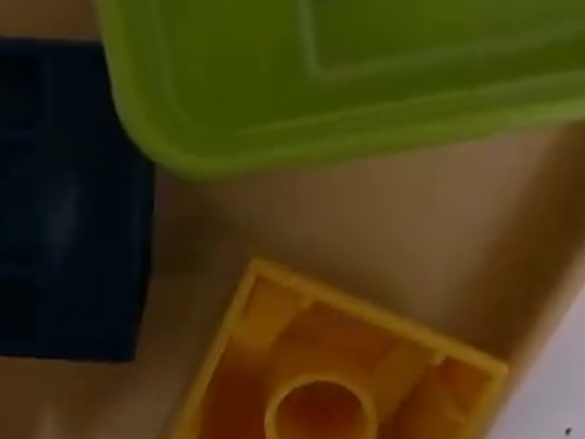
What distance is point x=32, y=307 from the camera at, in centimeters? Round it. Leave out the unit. 7
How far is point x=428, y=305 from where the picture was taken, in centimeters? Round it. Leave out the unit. 10
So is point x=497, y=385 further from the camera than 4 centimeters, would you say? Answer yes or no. Yes
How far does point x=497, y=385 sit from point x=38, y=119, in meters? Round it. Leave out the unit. 0.06
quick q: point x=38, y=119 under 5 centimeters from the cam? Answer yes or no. No
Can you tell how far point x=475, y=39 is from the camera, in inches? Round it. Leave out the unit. 3
